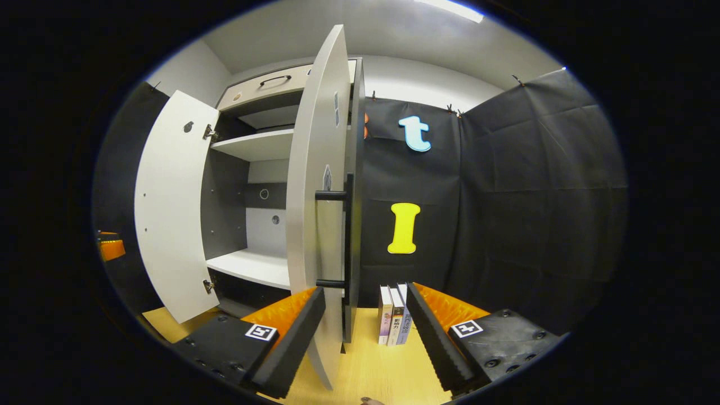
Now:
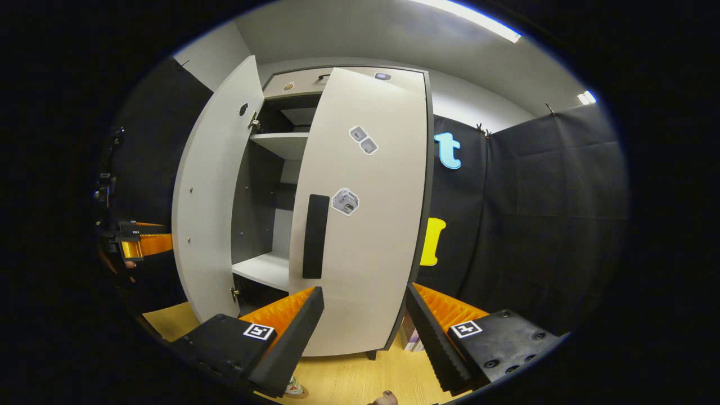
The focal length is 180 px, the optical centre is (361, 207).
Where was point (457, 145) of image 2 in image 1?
[425, 127]
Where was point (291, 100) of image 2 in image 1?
[244, 108]
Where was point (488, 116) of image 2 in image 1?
[458, 96]
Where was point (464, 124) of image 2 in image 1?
[432, 106]
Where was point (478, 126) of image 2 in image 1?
[448, 107]
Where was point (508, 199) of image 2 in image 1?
[485, 177]
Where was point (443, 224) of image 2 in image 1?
[417, 208]
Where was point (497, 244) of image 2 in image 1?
[479, 226]
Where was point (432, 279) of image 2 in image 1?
[414, 269]
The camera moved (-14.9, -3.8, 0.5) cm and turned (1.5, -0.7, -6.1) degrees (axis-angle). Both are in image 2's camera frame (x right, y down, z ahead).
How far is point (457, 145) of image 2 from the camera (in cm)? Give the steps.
Match in image 1: (425, 127)
Lens distortion: too large to triangulate
Depth ≈ 97.1 cm
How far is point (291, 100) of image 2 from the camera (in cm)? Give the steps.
Match in image 1: (244, 108)
Lens distortion: too large to triangulate
Depth ≈ 44.3 cm
